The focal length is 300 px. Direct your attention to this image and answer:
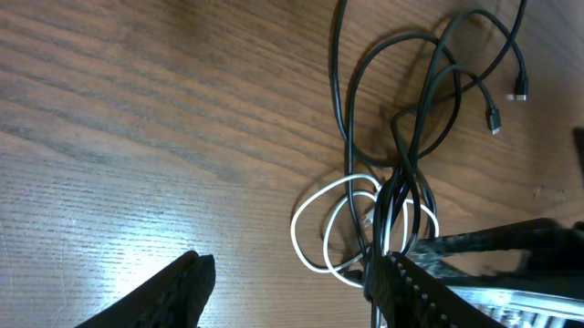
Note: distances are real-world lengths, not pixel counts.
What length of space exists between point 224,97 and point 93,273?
143 mm

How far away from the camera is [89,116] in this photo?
0.17m

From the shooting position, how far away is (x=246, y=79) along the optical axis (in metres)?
0.20

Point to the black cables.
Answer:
(393, 210)

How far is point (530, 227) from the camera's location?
0.17 metres

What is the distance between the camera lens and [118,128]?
0.17 m

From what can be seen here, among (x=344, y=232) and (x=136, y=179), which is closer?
(x=136, y=179)

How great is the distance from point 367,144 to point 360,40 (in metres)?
0.08

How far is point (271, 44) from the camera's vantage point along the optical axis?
0.20m

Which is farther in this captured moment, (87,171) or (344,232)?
(344,232)

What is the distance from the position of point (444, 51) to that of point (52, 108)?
0.946 feet

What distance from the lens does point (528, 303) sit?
0.405 ft

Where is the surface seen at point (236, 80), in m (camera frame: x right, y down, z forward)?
(-0.038, -0.055, 0.195)

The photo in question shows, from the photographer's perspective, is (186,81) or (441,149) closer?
(186,81)

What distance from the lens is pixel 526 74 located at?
310 mm

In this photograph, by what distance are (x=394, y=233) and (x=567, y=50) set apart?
286 mm

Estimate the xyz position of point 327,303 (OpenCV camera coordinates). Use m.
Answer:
(0.031, 0.131, 0.277)

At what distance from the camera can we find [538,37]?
0.30 m
